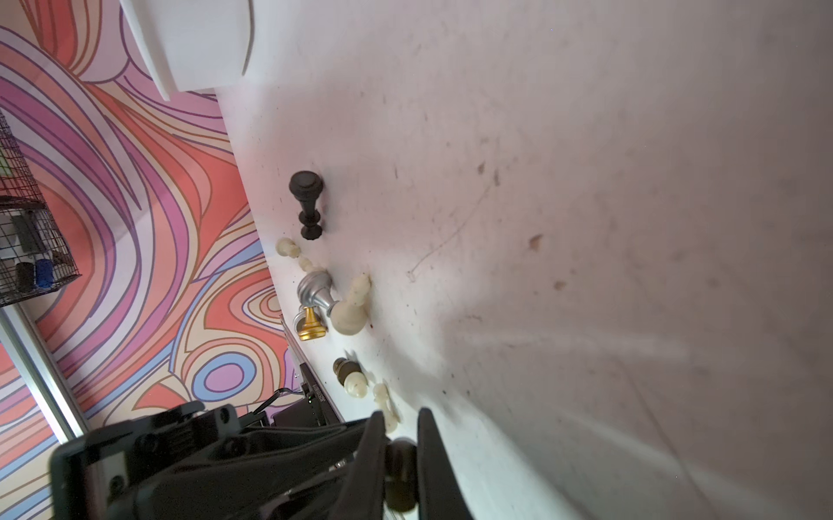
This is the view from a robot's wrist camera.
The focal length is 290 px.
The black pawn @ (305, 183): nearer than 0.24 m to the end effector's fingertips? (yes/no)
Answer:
yes
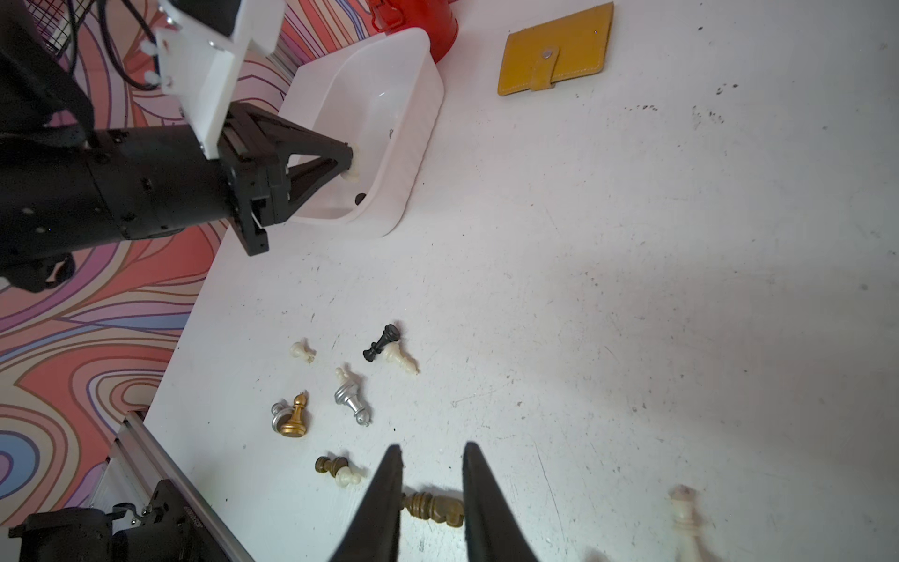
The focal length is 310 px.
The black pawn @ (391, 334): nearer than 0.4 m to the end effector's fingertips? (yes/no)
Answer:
yes
